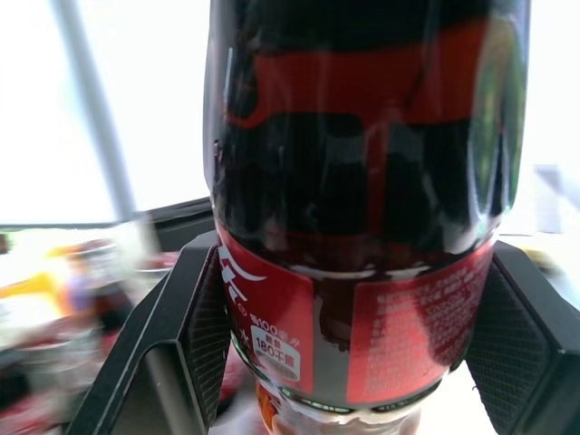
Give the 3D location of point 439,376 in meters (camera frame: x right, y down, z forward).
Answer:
(0.028, 0.030, 0.066)

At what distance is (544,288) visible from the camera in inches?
2.49

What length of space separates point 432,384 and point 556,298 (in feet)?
0.09

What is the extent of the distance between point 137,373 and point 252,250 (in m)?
0.03

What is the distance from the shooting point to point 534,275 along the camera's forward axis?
0.07 metres

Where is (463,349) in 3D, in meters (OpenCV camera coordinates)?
(0.034, 0.026, 0.068)

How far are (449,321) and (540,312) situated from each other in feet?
0.05

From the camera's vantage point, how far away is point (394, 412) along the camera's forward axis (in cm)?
6.6

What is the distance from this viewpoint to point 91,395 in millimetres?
53

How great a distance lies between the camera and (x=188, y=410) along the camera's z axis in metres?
0.06

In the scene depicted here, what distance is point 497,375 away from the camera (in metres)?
0.07

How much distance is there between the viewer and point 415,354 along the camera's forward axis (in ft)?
0.19

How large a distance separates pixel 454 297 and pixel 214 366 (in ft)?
0.15

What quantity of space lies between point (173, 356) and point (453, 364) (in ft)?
0.17

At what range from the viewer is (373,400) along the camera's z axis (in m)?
0.06

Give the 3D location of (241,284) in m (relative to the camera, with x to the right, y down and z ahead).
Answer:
(-0.008, 0.011, 0.060)

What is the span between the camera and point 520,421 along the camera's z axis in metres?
0.06

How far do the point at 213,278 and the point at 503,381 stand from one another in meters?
0.06
